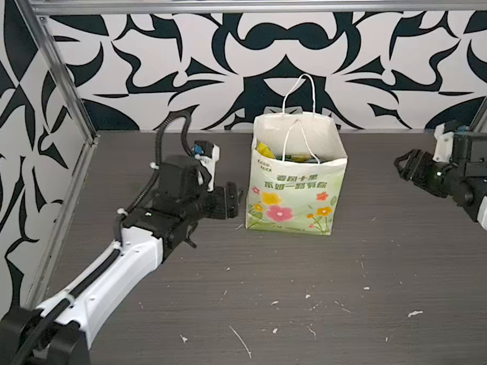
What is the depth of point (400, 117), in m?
1.26
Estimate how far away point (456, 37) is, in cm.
104.9
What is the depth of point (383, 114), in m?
1.24
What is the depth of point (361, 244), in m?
1.01
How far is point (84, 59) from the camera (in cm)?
108.6
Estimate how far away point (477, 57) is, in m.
1.09
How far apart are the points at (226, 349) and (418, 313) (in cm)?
42.2
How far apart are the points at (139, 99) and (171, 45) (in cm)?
22.1
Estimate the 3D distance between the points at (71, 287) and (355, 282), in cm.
64.5
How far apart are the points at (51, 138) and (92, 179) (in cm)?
17.3
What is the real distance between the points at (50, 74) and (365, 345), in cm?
102.3
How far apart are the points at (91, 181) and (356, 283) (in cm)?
79.8
